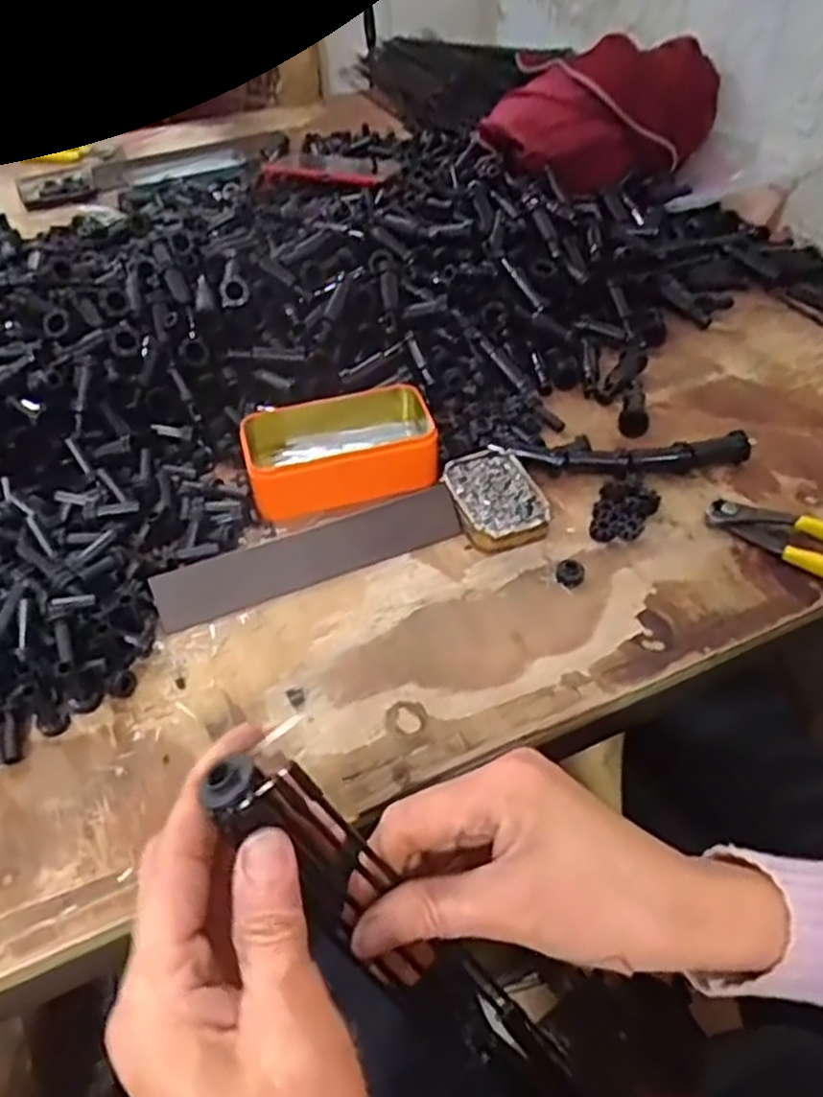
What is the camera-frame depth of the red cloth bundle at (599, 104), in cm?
82.5
